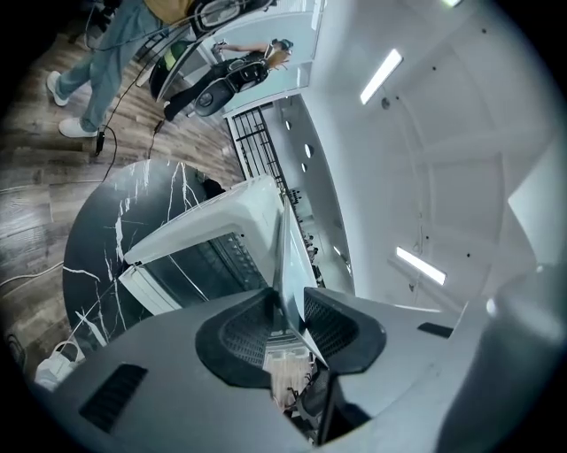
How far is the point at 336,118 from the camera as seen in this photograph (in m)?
2.707

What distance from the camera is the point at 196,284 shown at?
259mm

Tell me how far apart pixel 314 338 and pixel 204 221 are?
144 millimetres

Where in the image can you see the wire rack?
[222,259]

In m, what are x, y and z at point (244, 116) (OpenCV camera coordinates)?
(-1.098, -2.877, 2.903)

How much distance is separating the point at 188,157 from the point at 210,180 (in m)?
1.435

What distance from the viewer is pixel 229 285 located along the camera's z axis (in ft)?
1.232

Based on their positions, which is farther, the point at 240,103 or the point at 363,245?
the point at 363,245

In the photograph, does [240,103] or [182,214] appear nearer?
[182,214]

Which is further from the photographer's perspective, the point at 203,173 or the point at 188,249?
the point at 203,173

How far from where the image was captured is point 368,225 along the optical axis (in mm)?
3324

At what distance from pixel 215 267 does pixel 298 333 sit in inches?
12.97

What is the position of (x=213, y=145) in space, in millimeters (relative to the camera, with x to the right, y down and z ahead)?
(-1295, -1417, 2026)

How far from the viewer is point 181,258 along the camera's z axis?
24.3 cm

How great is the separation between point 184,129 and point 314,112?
2.941 m

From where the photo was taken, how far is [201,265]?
298 millimetres

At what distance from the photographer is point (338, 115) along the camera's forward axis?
2662 mm

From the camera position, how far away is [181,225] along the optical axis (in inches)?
4.54
